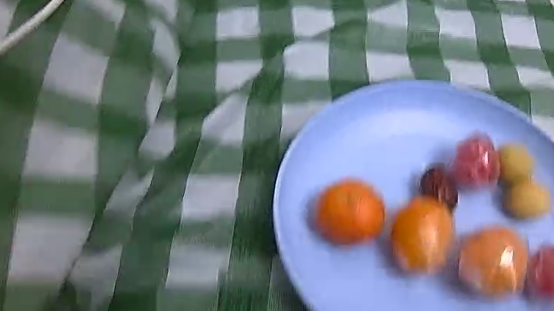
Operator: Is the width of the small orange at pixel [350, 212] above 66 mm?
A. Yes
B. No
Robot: B.
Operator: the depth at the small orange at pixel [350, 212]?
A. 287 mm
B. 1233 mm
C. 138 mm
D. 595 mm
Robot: A.
